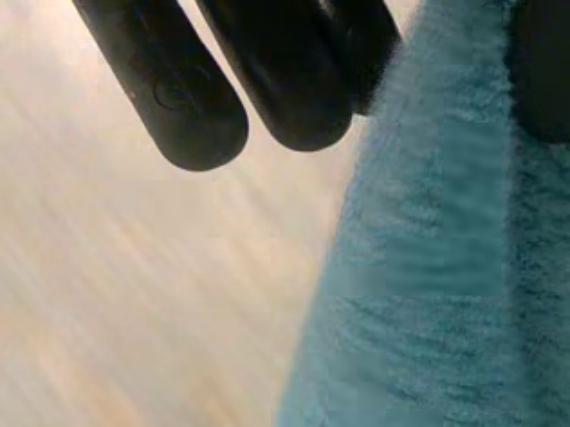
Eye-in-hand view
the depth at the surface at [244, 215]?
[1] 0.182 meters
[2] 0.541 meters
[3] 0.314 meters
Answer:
[2]
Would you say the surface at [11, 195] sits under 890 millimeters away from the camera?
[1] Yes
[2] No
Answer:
[1]
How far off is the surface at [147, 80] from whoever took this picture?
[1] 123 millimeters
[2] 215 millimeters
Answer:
[1]
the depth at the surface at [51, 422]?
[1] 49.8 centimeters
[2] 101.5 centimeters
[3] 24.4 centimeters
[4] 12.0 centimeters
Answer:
[1]
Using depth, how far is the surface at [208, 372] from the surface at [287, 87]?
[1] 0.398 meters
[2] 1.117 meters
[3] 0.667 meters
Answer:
[1]
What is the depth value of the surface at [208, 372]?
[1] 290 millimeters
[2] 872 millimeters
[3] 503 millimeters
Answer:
[3]
